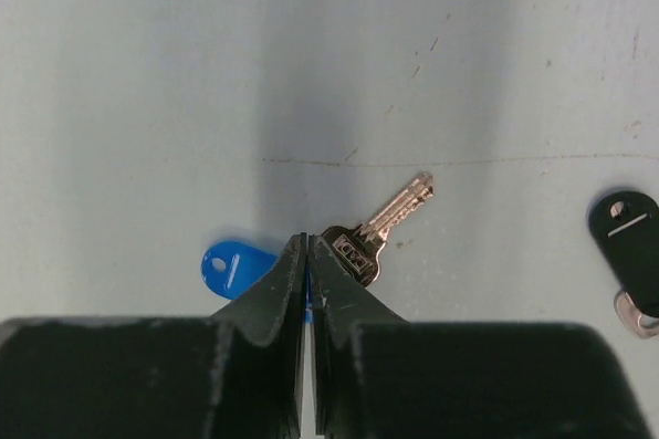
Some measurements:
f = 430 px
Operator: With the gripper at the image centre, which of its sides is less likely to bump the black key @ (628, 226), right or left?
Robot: left
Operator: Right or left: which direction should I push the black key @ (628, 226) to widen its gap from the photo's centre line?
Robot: right
